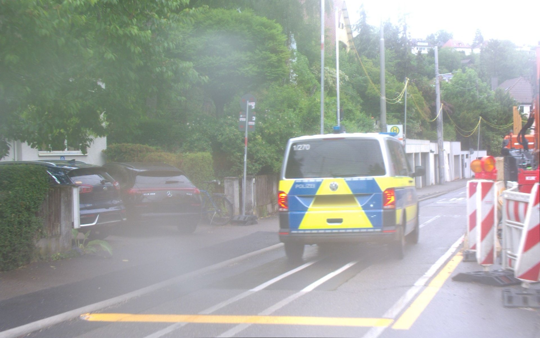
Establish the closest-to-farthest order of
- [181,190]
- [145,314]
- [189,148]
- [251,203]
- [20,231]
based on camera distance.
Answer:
[145,314], [20,231], [181,190], [251,203], [189,148]

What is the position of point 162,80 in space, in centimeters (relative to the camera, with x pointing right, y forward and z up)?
(-172, 1573, 139)

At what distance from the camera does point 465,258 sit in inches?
584

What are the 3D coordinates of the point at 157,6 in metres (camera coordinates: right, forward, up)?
(-1.60, 13.91, 2.29)

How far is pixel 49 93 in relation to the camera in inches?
476

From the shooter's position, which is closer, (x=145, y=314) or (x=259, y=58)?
(x=145, y=314)

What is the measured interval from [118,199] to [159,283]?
18.1 ft

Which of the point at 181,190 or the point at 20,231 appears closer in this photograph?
the point at 20,231

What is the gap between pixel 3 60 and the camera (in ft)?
37.1

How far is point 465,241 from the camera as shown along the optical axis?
1795cm

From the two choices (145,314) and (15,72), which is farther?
(15,72)

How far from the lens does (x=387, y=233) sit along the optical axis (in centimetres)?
1378

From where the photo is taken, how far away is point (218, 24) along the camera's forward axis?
26059 mm

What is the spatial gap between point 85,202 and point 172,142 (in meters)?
12.9

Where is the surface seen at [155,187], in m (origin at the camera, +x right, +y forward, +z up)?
(-2.26, 19.19, -0.43)

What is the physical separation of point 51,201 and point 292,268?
369 centimetres

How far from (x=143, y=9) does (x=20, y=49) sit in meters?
3.18

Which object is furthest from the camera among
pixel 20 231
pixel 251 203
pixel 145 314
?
pixel 251 203

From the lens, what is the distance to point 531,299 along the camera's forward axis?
944 cm

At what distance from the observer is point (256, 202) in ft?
81.1

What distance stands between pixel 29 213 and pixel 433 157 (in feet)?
180

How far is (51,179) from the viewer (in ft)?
46.5

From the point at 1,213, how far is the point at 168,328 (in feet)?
15.7
